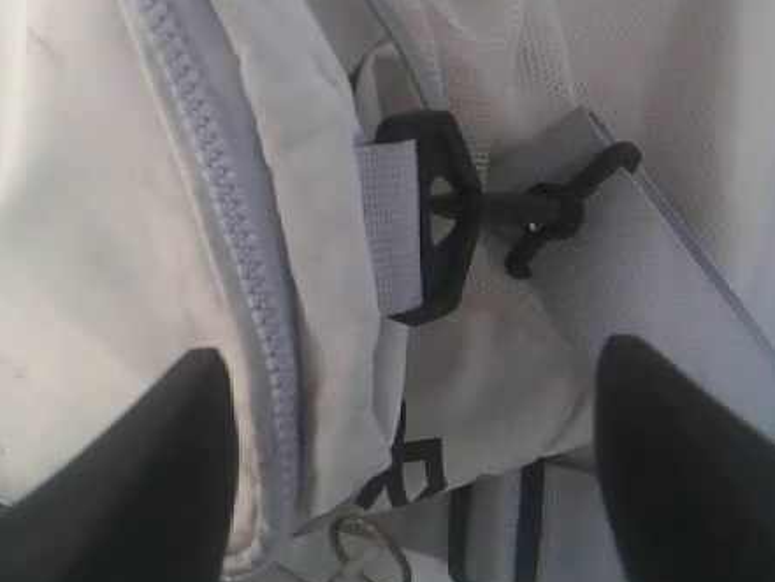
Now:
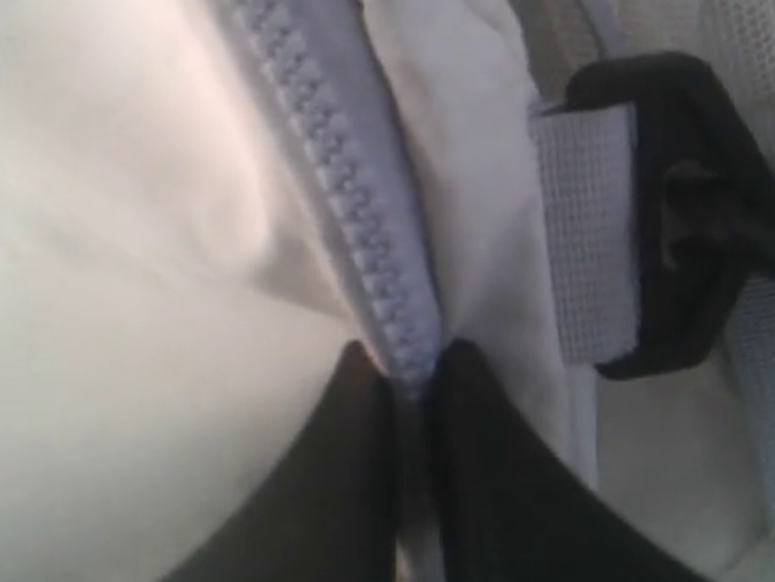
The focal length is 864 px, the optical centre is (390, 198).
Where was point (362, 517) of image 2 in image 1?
on the gripper
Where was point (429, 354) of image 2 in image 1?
moved
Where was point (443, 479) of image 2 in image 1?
on the gripper
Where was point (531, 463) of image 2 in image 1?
on the gripper
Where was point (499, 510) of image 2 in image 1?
on the gripper
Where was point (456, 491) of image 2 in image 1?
on the gripper
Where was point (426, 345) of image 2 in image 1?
moved
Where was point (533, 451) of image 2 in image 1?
on the gripper
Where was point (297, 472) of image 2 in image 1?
on the gripper
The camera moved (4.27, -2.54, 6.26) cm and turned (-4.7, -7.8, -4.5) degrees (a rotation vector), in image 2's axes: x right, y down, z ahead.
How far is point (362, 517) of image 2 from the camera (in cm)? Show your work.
Match in image 1: it moves with the camera, so can't triangulate
Estimated depth: about 7.9 cm
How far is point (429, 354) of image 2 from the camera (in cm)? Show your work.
Match in image 1: it moved, so can't triangulate
Estimated depth: about 10.7 cm
